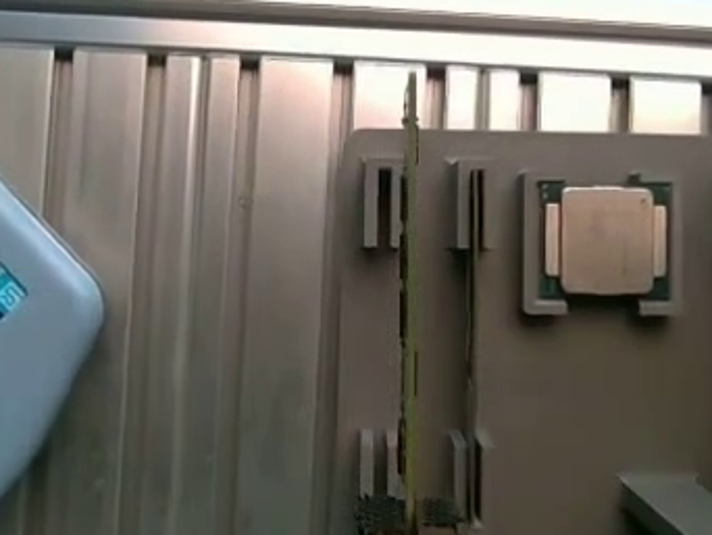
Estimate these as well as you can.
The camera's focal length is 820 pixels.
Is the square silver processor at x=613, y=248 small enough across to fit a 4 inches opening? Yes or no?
Yes
